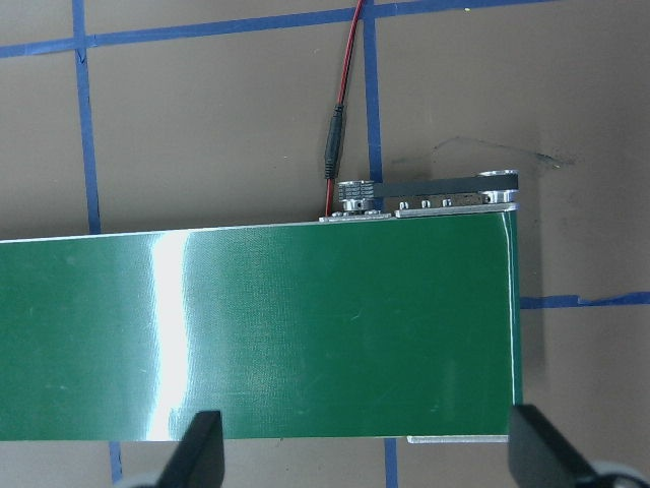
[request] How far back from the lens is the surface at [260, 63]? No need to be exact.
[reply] 38 cm
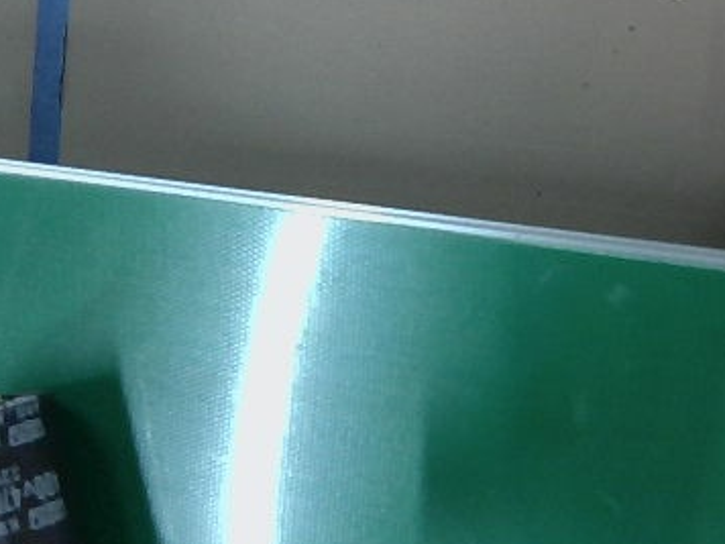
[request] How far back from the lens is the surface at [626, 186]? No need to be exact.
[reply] 22 cm
